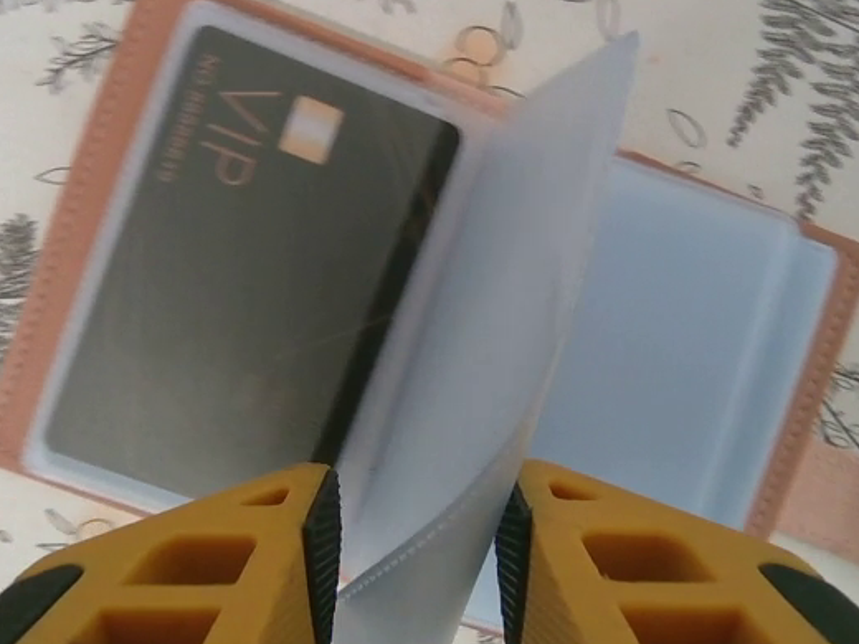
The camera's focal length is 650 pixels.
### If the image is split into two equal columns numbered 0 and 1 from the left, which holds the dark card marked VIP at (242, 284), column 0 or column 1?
column 0

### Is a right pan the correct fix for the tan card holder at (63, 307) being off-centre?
no

